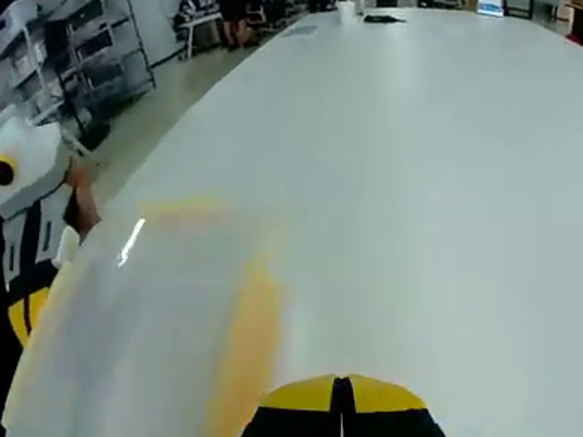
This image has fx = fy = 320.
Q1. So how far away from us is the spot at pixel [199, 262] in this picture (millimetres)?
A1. 262 mm.

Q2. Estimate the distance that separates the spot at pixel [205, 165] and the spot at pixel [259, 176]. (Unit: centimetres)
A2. 9.0 cm.

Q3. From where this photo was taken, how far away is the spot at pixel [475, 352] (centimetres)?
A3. 15.2 cm.

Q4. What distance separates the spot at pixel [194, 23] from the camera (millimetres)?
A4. 5497 mm.

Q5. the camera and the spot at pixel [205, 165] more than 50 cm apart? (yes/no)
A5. No.

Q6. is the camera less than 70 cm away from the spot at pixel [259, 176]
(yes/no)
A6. Yes.

